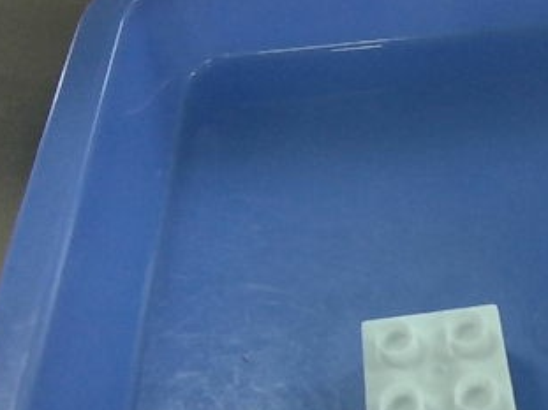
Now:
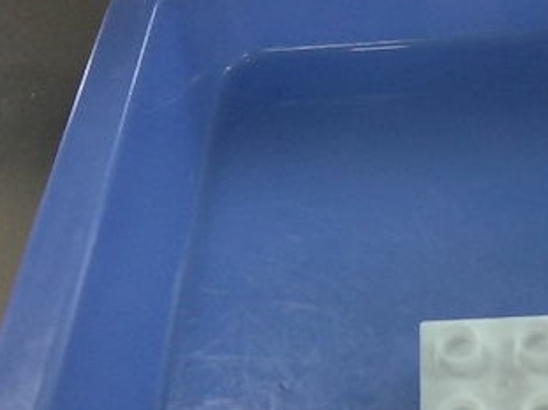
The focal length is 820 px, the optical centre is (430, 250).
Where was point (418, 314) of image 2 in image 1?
[367, 292]
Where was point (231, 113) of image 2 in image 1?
[197, 115]
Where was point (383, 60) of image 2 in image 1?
[336, 62]
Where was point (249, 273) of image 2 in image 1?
[214, 260]
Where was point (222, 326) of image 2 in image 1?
[191, 308]
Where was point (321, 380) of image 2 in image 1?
[279, 353]
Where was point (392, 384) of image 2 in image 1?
[342, 354]
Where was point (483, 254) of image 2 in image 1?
[425, 236]
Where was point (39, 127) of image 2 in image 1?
[21, 134]
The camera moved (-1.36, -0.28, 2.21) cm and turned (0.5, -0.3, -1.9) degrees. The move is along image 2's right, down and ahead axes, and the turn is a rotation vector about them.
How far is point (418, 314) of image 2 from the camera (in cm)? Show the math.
Same point in image 1: (367, 292)
Lens distortion: small
With the camera's turn undone = (367, 292) rotated by (-0.5, 0.3, 1.9) degrees = (370, 297)
Parallax in x = 370 - 418 = -48 px
Pixels from centre = 370 - 430 = -60 px
Depth = (focal length * move right - pixels from centre * move ahead) / parallax = (820 * (-1.36) - (-60) * 2.21) / (-48) = (-1115.2 - (-132.6)) / (-48) = -982.6 / (-48) = 20.5 cm
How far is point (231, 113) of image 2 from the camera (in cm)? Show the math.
Same point in image 1: (197, 115)
Lens distortion: small
With the camera's turn undone = (197, 115) rotated by (-0.5, 0.3, 1.9) degrees = (206, 115)
Parallax in x = 206 - 231 = -25 px
Pixels from centre = 206 - 430 = -224 px
Depth = (focal length * move right - pixels from centre * move ahead) / parallax = (820 * (-1.36) - (-224) * 2.21) / (-25) = (-1115.2 - (-495.04)) / (-25) = -620.16 / (-25) = 24.8 cm
